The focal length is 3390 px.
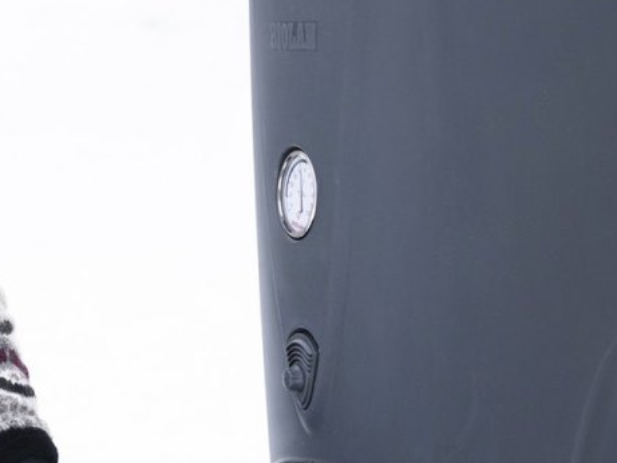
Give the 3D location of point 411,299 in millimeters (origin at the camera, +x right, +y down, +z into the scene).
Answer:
(105, 69, 3452)

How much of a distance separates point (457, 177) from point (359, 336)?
0.76 feet

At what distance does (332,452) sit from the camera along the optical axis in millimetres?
3623

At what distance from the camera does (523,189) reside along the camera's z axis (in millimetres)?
3385

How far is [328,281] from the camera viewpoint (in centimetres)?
357

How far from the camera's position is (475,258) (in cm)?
340

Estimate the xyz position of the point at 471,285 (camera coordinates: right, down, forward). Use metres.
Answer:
(0.16, 0.05, 3.41)

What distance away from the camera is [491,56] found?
3367 millimetres

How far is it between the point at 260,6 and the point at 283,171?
0.62 ft

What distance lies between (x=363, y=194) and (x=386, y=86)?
120 millimetres

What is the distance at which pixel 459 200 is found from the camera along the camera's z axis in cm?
340

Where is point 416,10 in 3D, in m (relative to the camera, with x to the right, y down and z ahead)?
(0.11, -0.22, 3.40)

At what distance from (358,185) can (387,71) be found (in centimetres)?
13

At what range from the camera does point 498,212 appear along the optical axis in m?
3.39

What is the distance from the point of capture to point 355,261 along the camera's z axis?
3.50 m

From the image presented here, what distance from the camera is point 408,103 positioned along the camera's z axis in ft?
11.2

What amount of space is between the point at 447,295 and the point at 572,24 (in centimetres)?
30

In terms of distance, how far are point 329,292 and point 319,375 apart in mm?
105
